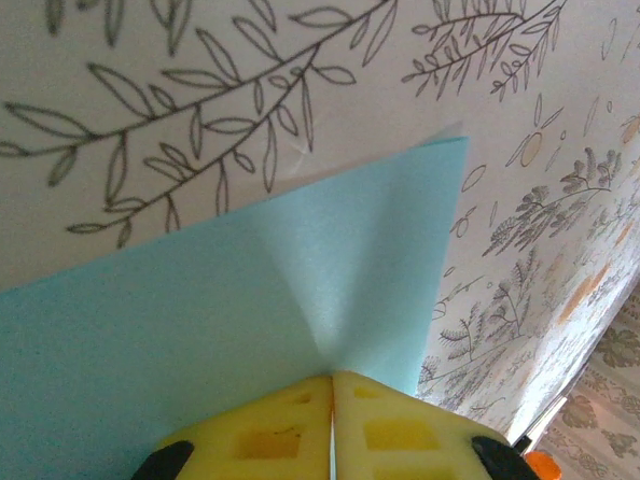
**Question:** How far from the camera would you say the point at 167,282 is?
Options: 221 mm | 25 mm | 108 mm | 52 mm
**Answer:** 52 mm

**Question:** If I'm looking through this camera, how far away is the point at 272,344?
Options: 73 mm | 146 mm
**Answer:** 73 mm

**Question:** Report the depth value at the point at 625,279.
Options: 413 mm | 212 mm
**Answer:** 413 mm

